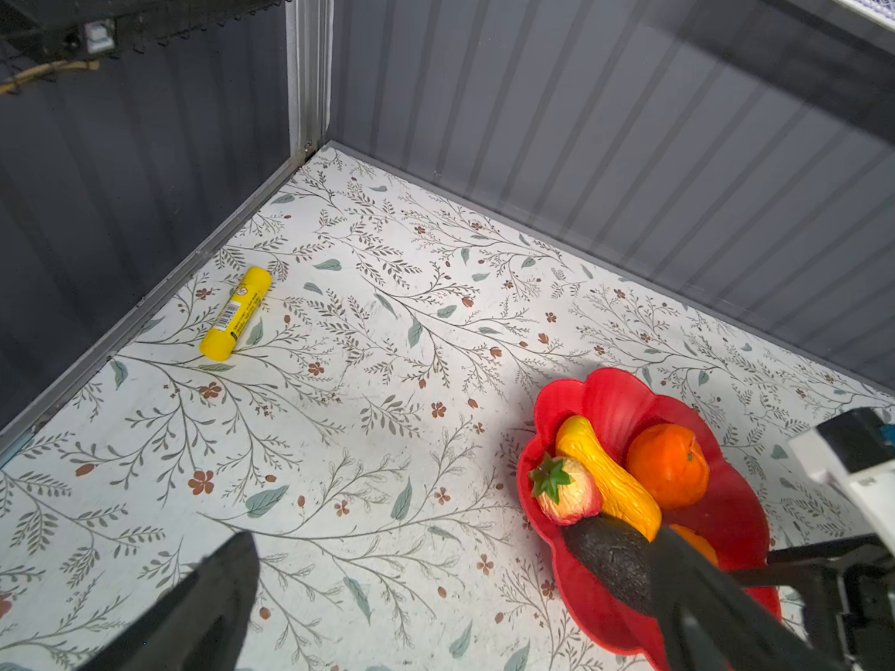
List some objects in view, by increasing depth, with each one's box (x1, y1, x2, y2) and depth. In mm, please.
dark green avocado: [560, 514, 653, 615], 323 mm
yellow glue stick: [199, 267, 273, 362], 355 mm
yellow squash: [556, 415, 661, 541], 358 mm
orange fruit: [625, 424, 709, 510], 368 mm

